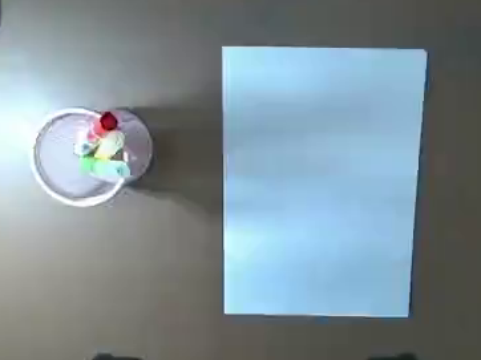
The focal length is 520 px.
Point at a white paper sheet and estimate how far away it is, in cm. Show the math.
Position in the image: (322, 122)
Edges: (320, 314), (325, 48)
Apparent size = √((325 - 320)² + (314 - 48)²) = 266 px
Physical size ≈ 29.5 cm
Depth = focal length × physical size / apparent size = 520 × 29.5 / 266 = 57.7 cm
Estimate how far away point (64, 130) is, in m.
0.473
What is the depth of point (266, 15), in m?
0.525
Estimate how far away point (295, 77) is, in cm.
53.8
